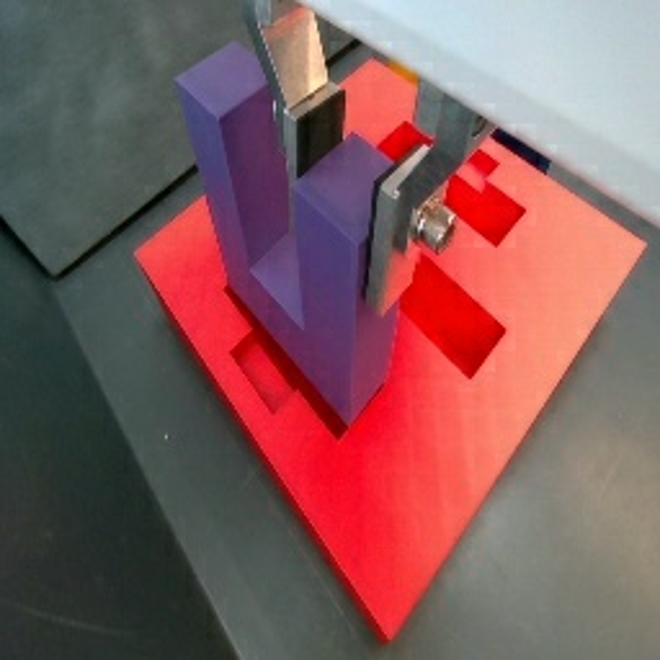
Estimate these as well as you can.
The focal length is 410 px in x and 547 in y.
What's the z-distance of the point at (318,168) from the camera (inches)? Approximately 5.3 inches.
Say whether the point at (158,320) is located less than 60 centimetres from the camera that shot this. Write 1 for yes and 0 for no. 1
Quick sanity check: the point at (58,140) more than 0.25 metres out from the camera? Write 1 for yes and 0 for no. 1
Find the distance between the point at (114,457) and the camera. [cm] It's 24.6 centimetres away.
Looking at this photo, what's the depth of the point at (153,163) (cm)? I'd estimate 35.9 centimetres.
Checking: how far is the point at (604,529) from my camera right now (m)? About 0.225 metres.
